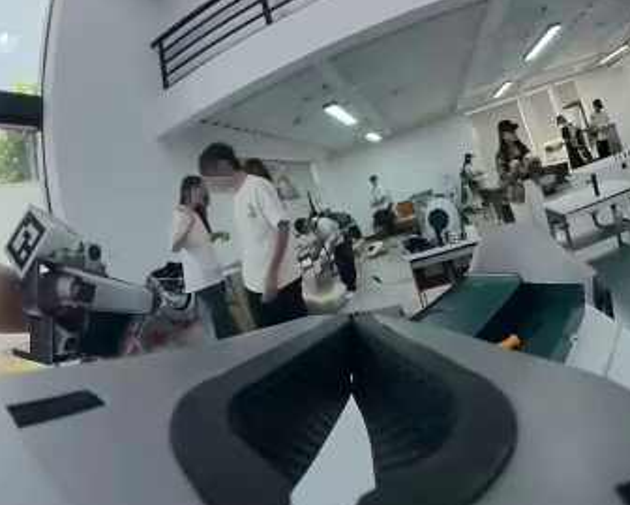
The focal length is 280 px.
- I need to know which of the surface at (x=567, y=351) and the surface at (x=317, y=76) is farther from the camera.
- the surface at (x=317, y=76)
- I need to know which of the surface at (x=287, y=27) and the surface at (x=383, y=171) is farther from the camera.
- the surface at (x=383, y=171)
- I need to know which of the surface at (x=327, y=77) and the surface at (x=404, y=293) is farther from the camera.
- the surface at (x=404, y=293)
